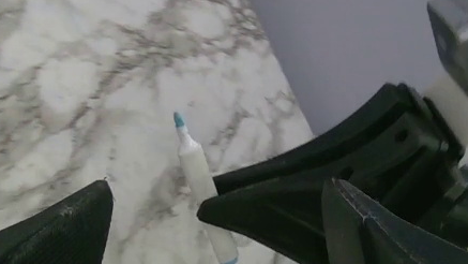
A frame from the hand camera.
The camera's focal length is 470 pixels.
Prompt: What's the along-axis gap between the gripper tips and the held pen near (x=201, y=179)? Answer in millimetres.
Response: 60 mm.

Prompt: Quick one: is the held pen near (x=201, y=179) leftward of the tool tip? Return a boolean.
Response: True

